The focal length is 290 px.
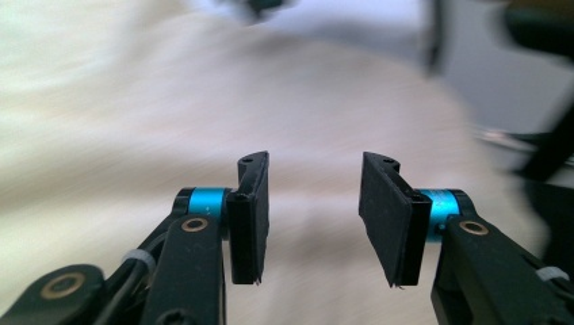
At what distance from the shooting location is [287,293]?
5.59 inches

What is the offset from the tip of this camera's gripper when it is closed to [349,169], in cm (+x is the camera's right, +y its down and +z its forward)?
(3.2, -0.3, 8.2)

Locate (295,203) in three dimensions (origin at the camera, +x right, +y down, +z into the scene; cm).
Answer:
(0.5, 2.4, 17.5)

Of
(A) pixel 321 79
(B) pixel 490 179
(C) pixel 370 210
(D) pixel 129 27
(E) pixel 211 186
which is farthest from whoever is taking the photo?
(D) pixel 129 27

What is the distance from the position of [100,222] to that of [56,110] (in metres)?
0.10

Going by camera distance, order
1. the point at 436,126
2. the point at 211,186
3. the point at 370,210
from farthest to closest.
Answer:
the point at 436,126
the point at 211,186
the point at 370,210

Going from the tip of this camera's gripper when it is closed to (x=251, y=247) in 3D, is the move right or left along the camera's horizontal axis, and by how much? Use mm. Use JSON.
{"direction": "left", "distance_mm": 19}

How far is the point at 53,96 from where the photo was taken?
0.698 feet

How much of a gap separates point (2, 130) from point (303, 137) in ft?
0.65

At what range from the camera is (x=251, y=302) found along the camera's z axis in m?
0.14

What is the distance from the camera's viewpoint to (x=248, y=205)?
0.242 ft

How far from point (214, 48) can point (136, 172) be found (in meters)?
0.15

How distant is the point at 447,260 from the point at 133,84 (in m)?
0.24

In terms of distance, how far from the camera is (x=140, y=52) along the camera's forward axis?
0.849 ft

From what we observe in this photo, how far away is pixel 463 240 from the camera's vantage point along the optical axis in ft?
0.21

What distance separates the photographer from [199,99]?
225mm

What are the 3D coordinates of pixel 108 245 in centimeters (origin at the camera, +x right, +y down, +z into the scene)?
(-9.0, 4.2, 14.8)

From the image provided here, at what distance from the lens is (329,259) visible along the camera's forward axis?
0.16 metres

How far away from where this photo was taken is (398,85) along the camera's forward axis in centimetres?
26.1

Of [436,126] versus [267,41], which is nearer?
[436,126]

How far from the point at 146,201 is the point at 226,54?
0.16 metres

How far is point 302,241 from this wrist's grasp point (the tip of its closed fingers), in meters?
0.06

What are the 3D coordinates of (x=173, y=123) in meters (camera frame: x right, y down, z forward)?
(-0.080, -0.027, 0.206)

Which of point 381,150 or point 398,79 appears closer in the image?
point 381,150

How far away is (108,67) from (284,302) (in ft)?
0.75

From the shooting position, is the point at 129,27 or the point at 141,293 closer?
the point at 141,293

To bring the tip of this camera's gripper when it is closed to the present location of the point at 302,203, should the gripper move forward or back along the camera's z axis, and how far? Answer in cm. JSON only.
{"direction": "forward", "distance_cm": 6.2}
